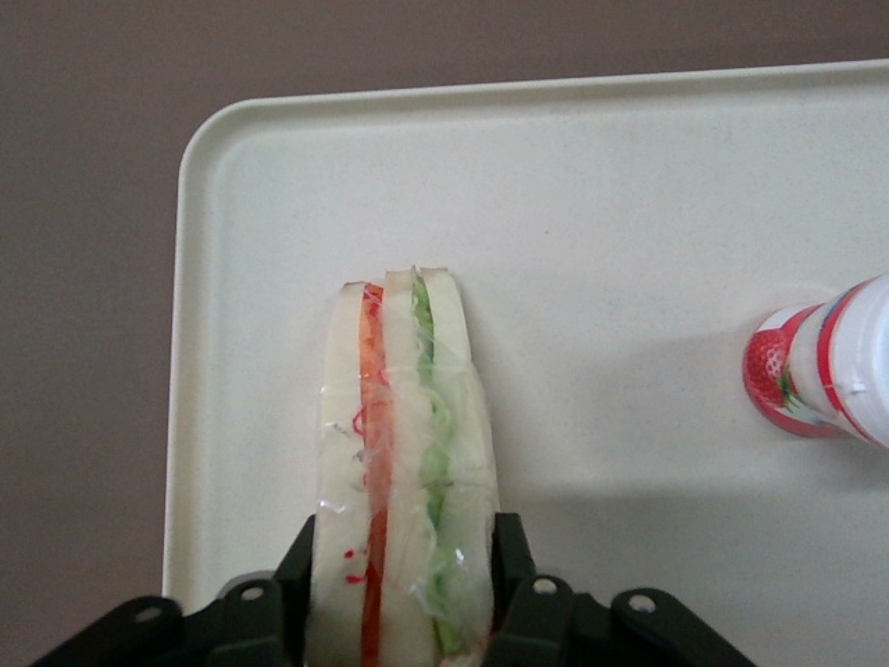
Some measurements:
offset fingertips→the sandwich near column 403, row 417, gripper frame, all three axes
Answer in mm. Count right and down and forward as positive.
[-1, -32, -4]
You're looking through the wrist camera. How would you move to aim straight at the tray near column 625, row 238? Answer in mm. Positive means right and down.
[84, -84]
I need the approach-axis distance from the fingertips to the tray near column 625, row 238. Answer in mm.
68
